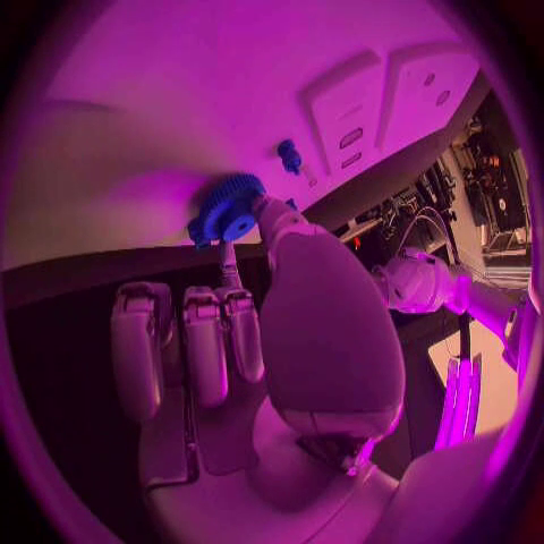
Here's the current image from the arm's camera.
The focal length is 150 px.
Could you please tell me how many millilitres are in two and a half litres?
2,500 millilitres

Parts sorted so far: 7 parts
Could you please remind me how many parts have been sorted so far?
So far, 7 parts have been sorted.

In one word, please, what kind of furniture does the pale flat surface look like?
Table

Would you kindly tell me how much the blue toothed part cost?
Sorry, I can't tell its price

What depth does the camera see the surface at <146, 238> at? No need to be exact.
12 centimetres.

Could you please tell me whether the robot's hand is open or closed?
Partly closed, pinching something

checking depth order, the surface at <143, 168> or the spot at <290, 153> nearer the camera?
The surface at <143, 168>.

